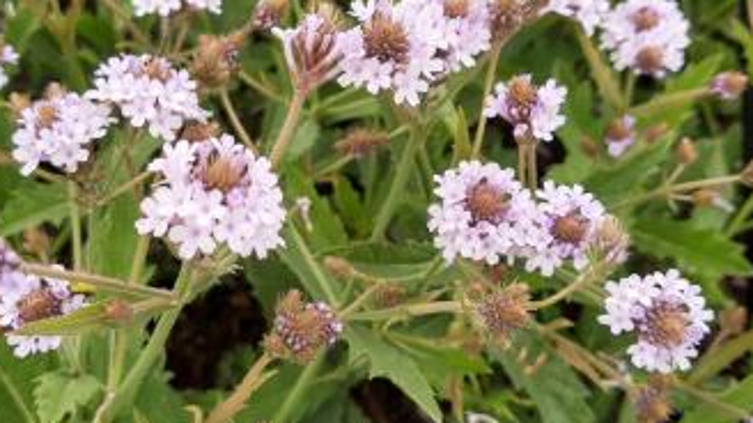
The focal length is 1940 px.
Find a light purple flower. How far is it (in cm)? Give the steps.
Position in the image: (214, 201)
Endpoints: (154, 187), (283, 214)
Size in the image = √((283 − 154)² + (214 − 187)²) = 132 px
True size ≈ 3.3 cm
Depth = focal length × true size / size in the image = 1940 × 3.3 / 132 = 48.5 cm
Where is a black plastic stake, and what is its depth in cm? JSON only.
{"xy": [751, 93], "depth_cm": 69.1}
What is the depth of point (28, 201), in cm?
63.3
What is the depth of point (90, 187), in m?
0.548
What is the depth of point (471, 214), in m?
0.526
